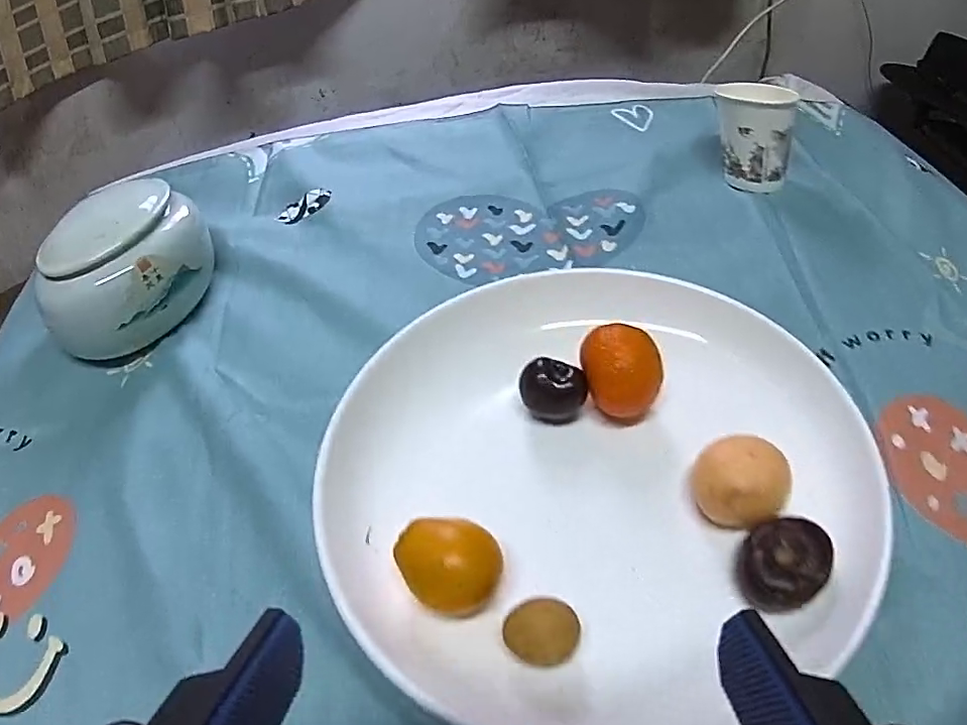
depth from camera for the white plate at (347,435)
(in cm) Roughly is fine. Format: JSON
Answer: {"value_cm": 27}
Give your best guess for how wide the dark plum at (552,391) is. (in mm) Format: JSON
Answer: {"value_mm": 33}
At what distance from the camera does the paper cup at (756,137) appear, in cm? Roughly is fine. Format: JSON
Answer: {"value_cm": 41}
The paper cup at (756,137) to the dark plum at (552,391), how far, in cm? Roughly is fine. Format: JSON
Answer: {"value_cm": 30}
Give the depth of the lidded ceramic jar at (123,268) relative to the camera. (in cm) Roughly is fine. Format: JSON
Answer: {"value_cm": 32}
